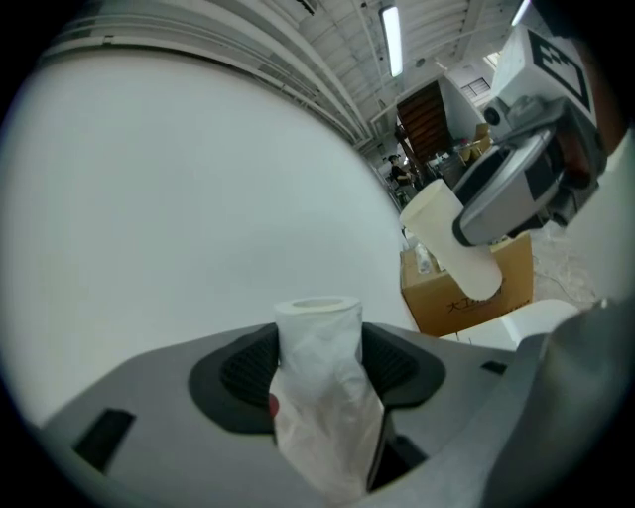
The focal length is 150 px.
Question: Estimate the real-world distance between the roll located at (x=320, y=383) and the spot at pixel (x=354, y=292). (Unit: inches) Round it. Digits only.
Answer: 16

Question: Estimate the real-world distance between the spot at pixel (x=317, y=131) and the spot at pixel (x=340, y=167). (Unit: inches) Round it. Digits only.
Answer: 18

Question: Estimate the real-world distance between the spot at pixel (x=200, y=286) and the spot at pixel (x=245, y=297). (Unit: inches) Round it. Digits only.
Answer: 3

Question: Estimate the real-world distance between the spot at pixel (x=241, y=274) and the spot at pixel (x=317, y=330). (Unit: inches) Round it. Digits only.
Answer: 8

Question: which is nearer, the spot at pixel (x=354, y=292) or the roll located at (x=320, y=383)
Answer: roll located at (x=320, y=383)

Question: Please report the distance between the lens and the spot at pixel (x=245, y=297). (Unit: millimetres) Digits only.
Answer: 216

